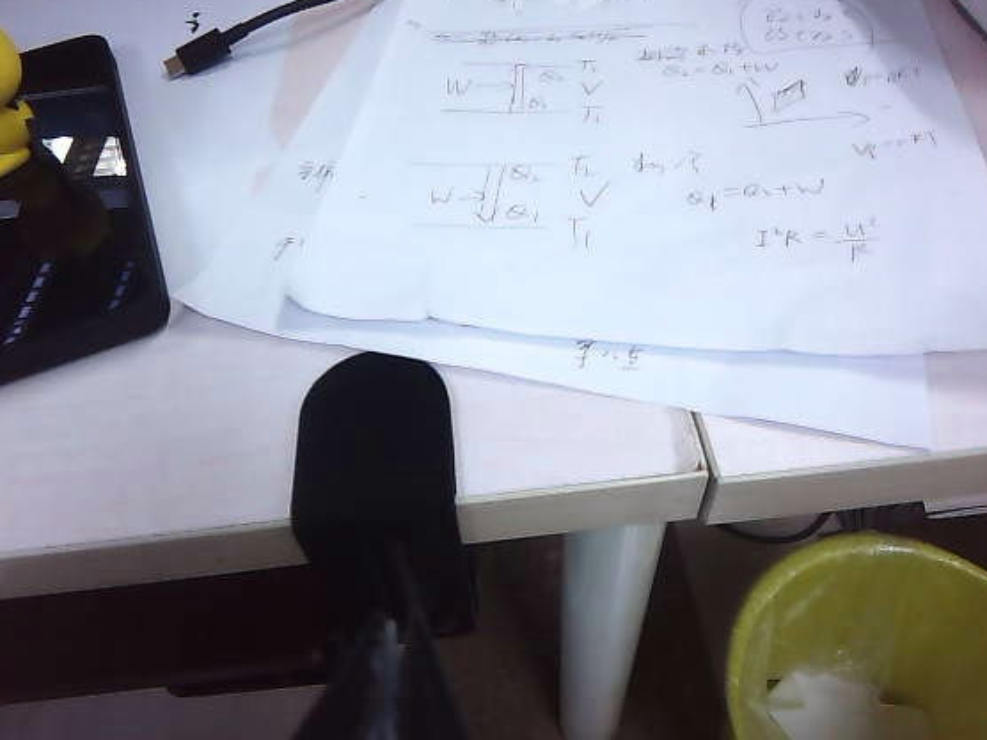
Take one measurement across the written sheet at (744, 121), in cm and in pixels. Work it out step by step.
Actual span ≈ 21.1 cm
Edges: (359, 121), (966, 121)
Span in the image = 966 − 359 = 607 px
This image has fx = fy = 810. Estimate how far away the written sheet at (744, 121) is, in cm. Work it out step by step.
Depth = focal length × actual span ÷ span in the image = 810 × 21.1 ÷ 607 = 28.2 cm
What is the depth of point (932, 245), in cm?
24.0
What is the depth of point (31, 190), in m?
0.270
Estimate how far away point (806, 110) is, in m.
0.285
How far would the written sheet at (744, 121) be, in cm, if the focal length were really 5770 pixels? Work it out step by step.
Depth = focal length × actual span ÷ span in the image = 5770 × 21.1 ÷ 607 = 200.6 cm
